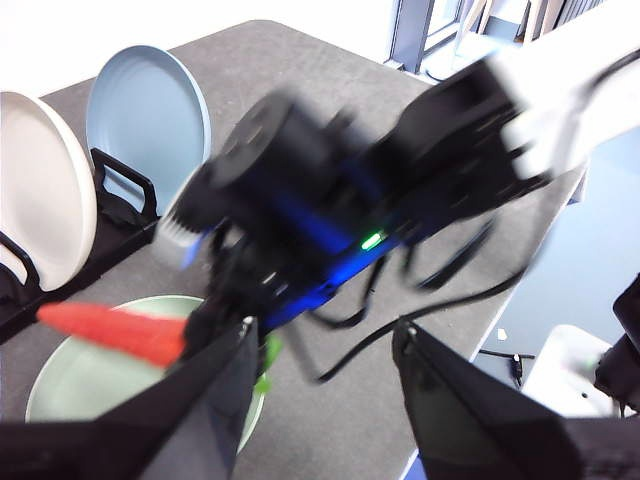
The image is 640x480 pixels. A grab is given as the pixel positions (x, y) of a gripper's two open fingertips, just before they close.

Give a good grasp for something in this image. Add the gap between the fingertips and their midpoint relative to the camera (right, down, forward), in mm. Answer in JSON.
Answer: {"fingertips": [[354, 269], [380, 304]], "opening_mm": 48, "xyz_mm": [39, 45, 444]}

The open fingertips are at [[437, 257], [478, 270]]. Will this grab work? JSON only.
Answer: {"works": true}

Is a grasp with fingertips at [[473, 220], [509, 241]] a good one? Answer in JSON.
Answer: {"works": false, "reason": "slips"}

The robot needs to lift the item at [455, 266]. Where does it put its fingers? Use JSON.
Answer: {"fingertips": [[446, 252], [472, 271]]}

